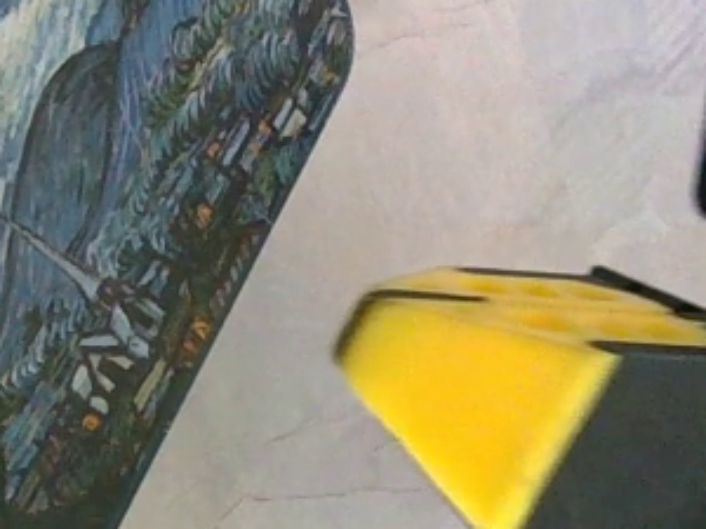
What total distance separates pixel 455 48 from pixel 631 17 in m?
0.15

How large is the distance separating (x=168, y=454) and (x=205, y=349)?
10.4cm

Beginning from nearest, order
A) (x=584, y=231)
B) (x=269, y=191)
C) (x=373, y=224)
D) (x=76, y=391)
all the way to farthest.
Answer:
(x=76, y=391) < (x=269, y=191) < (x=373, y=224) < (x=584, y=231)

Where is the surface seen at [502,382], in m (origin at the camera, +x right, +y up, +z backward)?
(0.022, -0.018, -0.150)

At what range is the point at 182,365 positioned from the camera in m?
0.14

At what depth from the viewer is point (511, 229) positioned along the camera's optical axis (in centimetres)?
36.9

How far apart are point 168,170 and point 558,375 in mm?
67

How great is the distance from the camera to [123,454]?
12.8cm

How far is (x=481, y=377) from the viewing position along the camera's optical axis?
151 mm

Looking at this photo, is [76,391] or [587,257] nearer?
[76,391]

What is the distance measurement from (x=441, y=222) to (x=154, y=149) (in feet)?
0.68

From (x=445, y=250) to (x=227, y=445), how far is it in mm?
118

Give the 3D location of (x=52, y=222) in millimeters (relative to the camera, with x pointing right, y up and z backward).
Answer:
(-39, 6, -116)

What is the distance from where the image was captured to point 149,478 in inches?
9.04

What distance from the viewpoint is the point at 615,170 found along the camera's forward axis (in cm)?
44.1

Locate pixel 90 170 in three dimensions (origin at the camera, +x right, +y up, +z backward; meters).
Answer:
(-0.035, 0.013, -0.121)

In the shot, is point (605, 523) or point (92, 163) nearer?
point (92, 163)

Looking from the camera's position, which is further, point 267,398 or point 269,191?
point 267,398

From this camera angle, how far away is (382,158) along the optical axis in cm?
30.2

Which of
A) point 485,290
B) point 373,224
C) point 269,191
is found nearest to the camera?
point 269,191

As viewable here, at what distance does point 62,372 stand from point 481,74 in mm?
258

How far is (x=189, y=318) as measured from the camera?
136 mm

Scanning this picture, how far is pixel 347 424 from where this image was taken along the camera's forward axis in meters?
0.29
